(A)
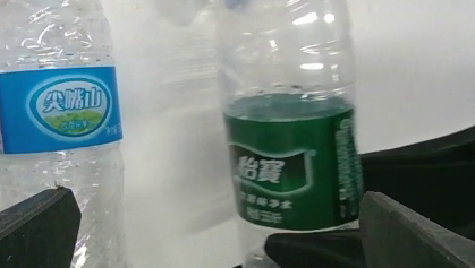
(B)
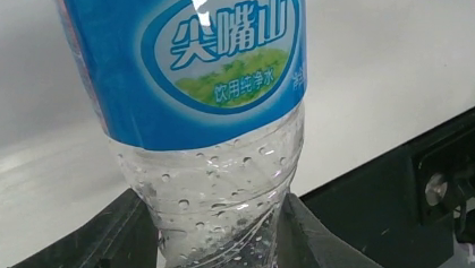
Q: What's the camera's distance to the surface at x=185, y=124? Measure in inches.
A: 4.2 inches.
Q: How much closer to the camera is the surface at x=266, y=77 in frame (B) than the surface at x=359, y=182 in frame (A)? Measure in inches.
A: 5.1 inches.
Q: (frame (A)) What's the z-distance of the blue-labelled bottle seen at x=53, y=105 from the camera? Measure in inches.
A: 9.0 inches.
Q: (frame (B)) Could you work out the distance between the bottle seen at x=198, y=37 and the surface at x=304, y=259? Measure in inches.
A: 1.9 inches.
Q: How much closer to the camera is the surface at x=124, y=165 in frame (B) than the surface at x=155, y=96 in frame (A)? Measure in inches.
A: 8.0 inches.
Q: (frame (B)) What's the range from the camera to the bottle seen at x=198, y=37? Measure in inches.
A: 3.8 inches.
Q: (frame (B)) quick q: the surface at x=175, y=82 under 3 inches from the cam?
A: Nope.
